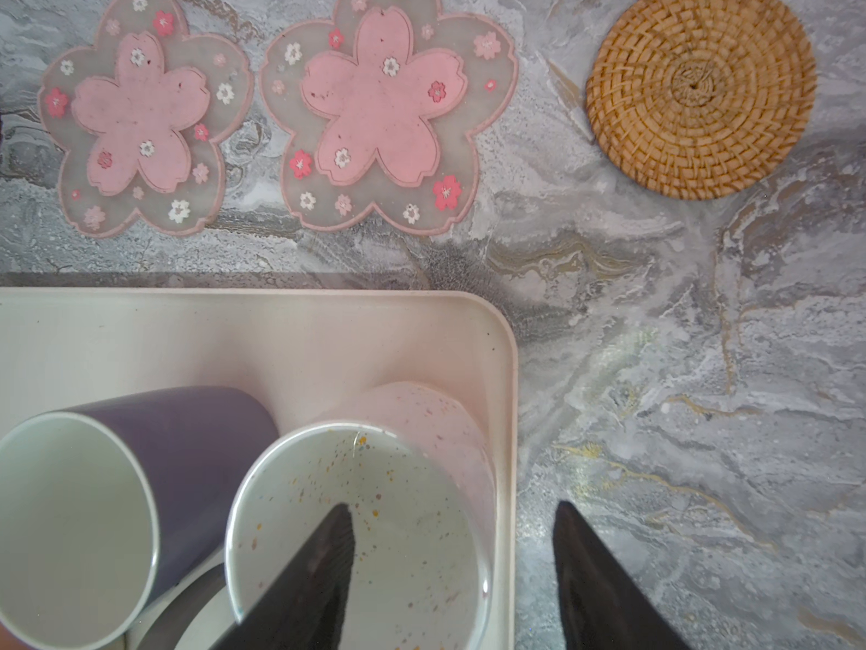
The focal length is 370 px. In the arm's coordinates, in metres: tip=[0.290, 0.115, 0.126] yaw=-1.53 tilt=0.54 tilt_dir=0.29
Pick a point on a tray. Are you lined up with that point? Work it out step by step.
Tray: pixel (34, 350)
Going straight down, the gripper lands at: (454, 495)
Gap right in the picture ≈ -0.295 m
Gap up in the picture ≈ 0.038 m
Picture right, in the arm's axes = (cos(yaw), sin(yaw)) = (cos(-1.53), sin(-1.53)) = (0.041, -0.999)
Picture up, in the arm's axes = (-sin(yaw), cos(yaw)) = (0.999, 0.041)
Move = gap right · picture right + gap up · picture up = -0.295 · (0.041, -0.999) + 0.038 · (0.999, 0.041) = (0.026, 0.296) m
New position = tip + move = (0.290, 0.115) + (0.026, 0.296) = (0.316, 0.411) m
Distance to move = √(0.026² + 0.296²) = 0.297 m
Lined up (within 0.02 m)? 0.297 ≥ 0.02, so no
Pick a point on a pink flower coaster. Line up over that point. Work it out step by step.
Pink flower coaster: pixel (387, 82)
Going straight down, the gripper lands at: (454, 495)
Gap right in the picture ≈ -0.050 m
Gap up in the picture ≈ 0.184 m
Picture right, in the arm's axes = (cos(yaw), sin(yaw)) = (cos(-1.53), sin(-1.53)) = (0.041, -0.999)
Picture up, in the arm's axes = (-sin(yaw), cos(yaw)) = (0.999, 0.041)
Move = gap right · picture right + gap up · picture up = -0.050 · (0.041, -0.999) + 0.184 · (0.999, 0.041) = (0.182, 0.057) m
New position = tip + move = (0.290, 0.115) + (0.182, 0.057) = (0.472, 0.172) m
Distance to move = √(0.182² + 0.057²) = 0.191 m
Already lined up (within 0.02 m)? 0.191 ≥ 0.02, so no
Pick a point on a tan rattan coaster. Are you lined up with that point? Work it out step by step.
Tan rattan coaster: pixel (700, 88)
Going straight down, the gripper lands at: (454, 495)
Gap right in the picture ≈ 0.119 m
Gap up in the picture ≈ 0.164 m
Picture right, in the arm's axes = (cos(yaw), sin(yaw)) = (cos(-1.53), sin(-1.53)) = (0.041, -0.999)
Picture up, in the arm's axes = (-sin(yaw), cos(yaw)) = (0.999, 0.041)
Move = gap right · picture right + gap up · picture up = 0.119 · (0.041, -0.999) + 0.164 · (0.999, 0.041) = (0.169, -0.112) m
New position = tip + move = (0.290, 0.115) + (0.169, -0.112) = (0.459, 0.003) m
Distance to move = √(0.169² + (-0.112)²) = 0.203 m
Lined up (within 0.02 m)? 0.203 ≥ 0.02, so no
